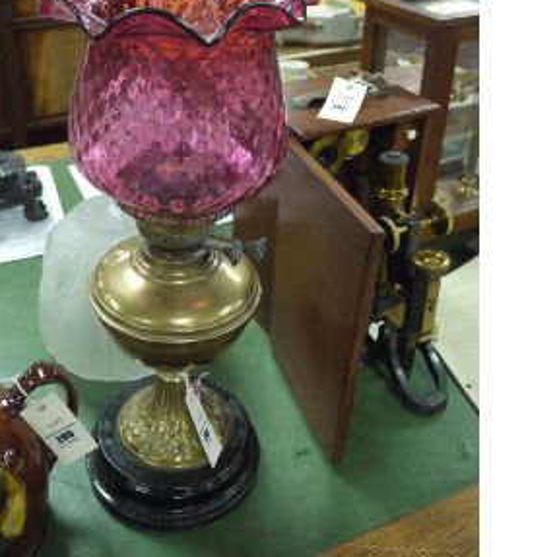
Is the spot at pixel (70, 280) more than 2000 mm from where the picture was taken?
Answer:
No
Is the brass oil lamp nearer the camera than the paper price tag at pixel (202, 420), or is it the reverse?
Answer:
The brass oil lamp
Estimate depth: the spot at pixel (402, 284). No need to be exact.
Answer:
Around 969 mm
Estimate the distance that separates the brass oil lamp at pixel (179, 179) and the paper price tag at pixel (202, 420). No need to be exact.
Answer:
Around 249 mm
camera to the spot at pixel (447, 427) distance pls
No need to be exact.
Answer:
Around 971 mm
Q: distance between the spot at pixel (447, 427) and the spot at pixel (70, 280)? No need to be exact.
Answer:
Around 393 mm
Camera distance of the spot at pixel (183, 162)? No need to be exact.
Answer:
Around 742 mm
